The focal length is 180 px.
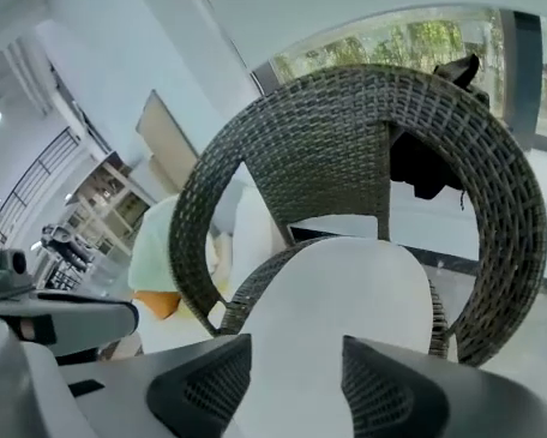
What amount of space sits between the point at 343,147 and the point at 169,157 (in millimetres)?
1204

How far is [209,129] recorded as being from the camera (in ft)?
2.34

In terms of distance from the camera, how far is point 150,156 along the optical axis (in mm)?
1367

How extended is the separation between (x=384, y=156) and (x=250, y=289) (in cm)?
37.8

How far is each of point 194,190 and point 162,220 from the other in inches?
21.92

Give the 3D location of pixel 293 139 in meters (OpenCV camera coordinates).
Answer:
(0.034, -0.148, 0.329)

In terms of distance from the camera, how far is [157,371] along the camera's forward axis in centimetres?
4.0

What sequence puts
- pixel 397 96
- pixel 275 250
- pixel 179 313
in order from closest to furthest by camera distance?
pixel 397 96 < pixel 275 250 < pixel 179 313

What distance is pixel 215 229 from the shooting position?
2.862ft

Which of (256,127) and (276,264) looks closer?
(256,127)

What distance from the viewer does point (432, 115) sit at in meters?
0.16

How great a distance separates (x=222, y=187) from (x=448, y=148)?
389mm

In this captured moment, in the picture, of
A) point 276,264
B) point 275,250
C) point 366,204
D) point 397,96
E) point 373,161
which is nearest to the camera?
point 397,96

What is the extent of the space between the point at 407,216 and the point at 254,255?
1.638ft

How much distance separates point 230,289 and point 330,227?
1.543 ft

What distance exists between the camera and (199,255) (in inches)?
14.90

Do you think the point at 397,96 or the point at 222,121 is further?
the point at 222,121

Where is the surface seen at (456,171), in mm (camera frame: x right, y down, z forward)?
(209, -66, 150)

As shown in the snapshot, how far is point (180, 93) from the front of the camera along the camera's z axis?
64.3 cm

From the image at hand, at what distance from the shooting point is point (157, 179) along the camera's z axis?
1.54m

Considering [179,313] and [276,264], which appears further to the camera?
[179,313]

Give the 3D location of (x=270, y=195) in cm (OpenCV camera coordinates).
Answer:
(-0.7, -5.2, 39.5)

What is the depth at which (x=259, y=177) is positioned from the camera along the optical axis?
0.38 metres
